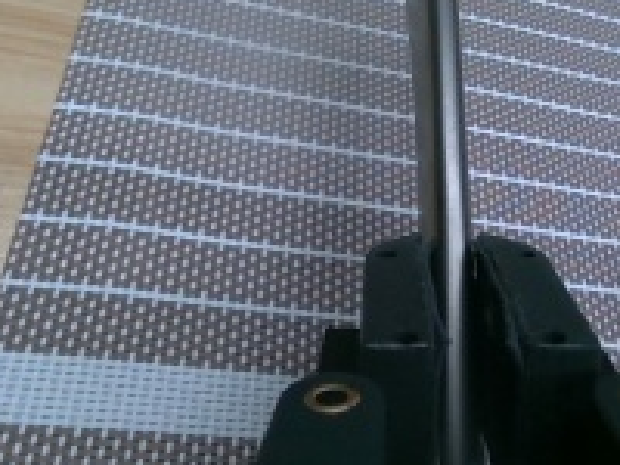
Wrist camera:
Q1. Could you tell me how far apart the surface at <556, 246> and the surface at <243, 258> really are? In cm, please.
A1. Best guess: 7 cm.

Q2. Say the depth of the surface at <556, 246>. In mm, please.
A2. I'd say 141 mm.

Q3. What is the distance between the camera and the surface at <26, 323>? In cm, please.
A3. The depth is 11 cm.

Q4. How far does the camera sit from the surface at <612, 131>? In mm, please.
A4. Somewhere near 162 mm.

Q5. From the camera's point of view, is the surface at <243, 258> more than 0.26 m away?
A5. No

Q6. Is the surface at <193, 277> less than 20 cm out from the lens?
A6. Yes

